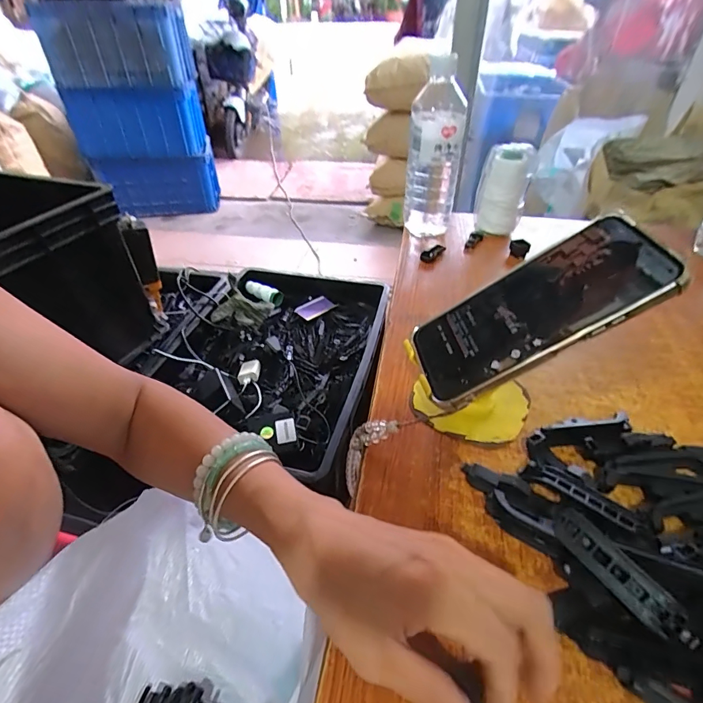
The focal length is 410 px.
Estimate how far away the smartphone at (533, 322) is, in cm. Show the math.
Opposite edges: (422, 372), (665, 247)
Physical span across the line of sight ≈ 18.9 cm
Span in pixels = √((665 − 422)² + (372 − 247)²) = 273 px
Distance from the camera = focal length × physical span / span in pixels = 410 × 18.9 / 273 = 28.4 cm
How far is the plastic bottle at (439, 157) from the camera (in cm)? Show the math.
Opposite edges: (441, 54), (428, 238)
Physical span across the line of sight ≈ 24.7 cm
Span in pixels = √((441 − 428)² + (238 − 54)²) = 184 px
Distance from the camera = focal length × physical span / span in pixels = 410 × 24.7 / 184 = 55.0 cm
